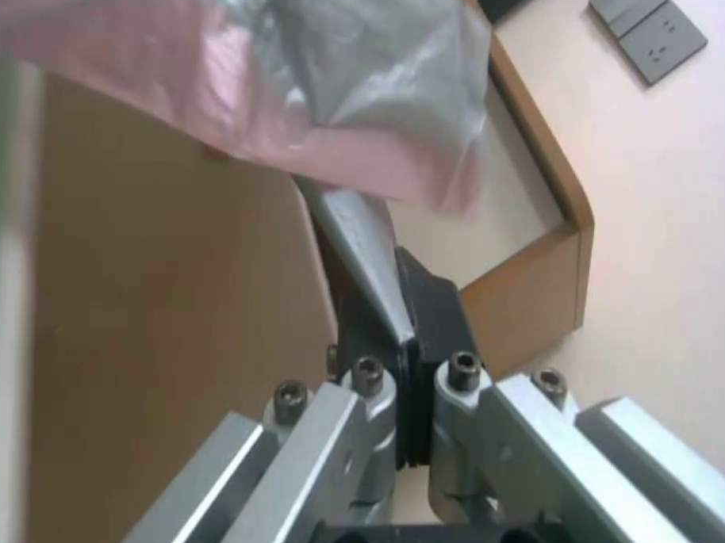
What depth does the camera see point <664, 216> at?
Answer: 59 centimeters
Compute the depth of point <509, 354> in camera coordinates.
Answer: 56 centimeters
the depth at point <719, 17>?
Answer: 62 centimeters
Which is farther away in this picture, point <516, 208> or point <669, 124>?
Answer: Point <669, 124>
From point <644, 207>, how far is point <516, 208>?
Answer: 39 centimeters
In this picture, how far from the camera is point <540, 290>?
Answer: 41 centimeters
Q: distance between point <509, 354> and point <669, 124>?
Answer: 39 centimeters
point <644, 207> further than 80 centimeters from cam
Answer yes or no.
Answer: No
